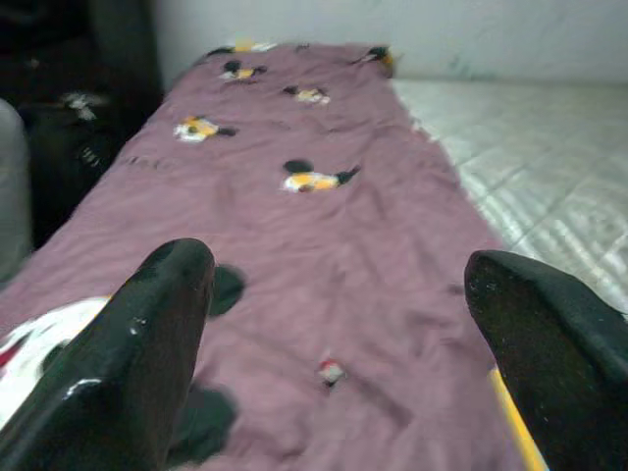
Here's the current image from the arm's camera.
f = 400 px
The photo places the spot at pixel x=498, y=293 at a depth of nine centimetres.
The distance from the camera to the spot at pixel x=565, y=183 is seventy-two centimetres.
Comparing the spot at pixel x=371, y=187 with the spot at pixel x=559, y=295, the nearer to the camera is the spot at pixel x=559, y=295.
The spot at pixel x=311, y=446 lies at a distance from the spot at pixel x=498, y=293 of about nineteen centimetres.
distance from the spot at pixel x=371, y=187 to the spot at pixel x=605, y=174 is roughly forty-eight centimetres
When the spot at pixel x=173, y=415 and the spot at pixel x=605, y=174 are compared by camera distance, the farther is the spot at pixel x=605, y=174.
